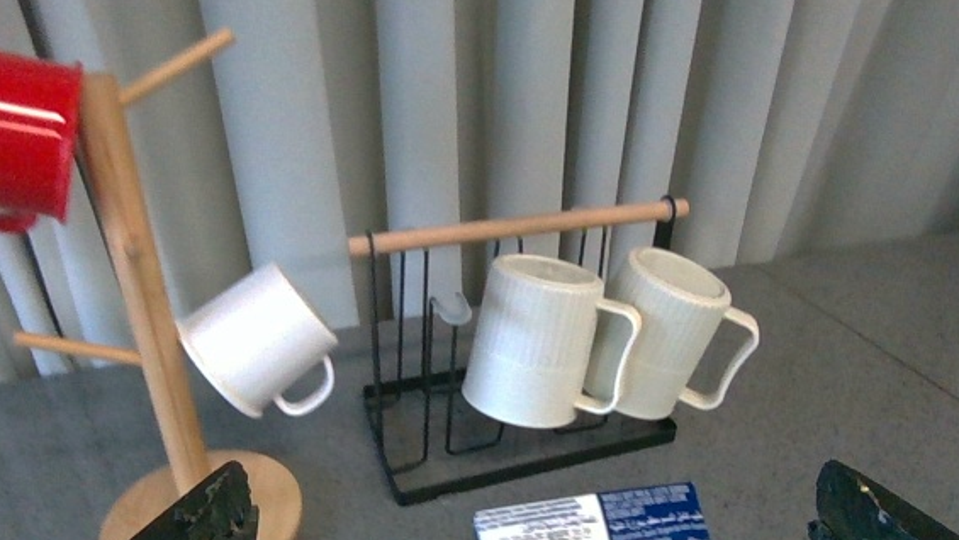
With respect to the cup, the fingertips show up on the right side of the frame.
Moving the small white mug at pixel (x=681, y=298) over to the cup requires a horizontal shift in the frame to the left.
